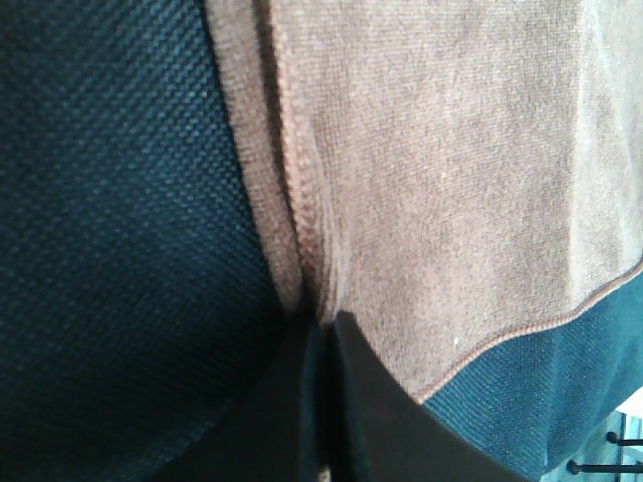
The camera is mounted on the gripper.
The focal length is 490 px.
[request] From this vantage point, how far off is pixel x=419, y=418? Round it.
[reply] Looks like 3 inches.
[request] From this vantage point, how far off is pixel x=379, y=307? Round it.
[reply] Looks like 5 inches.
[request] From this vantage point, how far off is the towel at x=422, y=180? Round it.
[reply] Looks like 6 inches.
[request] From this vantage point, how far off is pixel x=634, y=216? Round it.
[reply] Looks like 10 inches.
